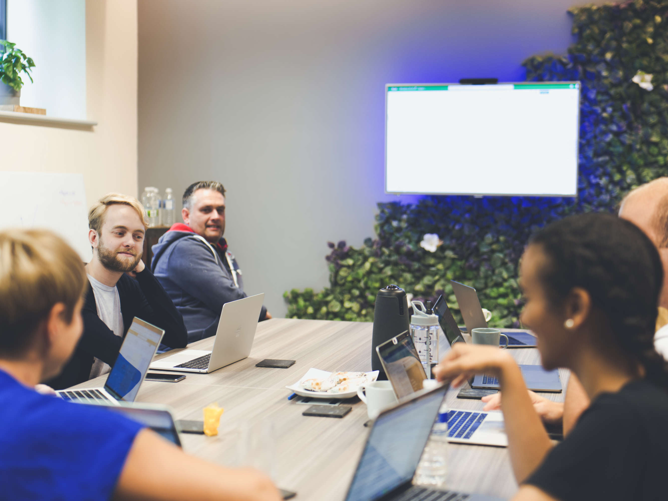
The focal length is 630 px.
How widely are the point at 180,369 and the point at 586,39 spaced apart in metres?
3.16

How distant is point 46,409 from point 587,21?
153 inches

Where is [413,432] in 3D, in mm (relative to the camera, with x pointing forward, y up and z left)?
(1061, -307, -134)

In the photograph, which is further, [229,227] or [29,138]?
[229,227]

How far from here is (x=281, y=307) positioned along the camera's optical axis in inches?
177

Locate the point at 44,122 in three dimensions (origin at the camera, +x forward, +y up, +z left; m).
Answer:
(3.66, 0.74, 1.67)

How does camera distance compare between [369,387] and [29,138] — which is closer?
[369,387]

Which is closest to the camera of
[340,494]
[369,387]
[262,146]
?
[340,494]

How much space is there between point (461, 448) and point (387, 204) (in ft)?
9.60

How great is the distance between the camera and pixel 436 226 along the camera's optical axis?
13.4ft

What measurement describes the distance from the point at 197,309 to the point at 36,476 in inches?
90.8

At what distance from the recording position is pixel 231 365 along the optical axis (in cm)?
212

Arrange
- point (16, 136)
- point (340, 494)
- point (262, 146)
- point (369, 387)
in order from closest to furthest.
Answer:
point (340, 494) → point (369, 387) → point (16, 136) → point (262, 146)

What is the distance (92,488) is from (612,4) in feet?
13.1

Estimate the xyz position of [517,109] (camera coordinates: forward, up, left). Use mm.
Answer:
(3778, 851, -1104)

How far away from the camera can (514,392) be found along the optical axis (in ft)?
3.37

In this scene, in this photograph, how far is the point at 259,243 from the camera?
4491mm

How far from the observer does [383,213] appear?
4.19 meters

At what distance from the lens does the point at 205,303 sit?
3033 millimetres

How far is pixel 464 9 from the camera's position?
13.2 ft

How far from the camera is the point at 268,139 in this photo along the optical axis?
4412mm

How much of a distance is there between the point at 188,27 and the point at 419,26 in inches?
65.2

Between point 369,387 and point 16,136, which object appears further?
point 16,136
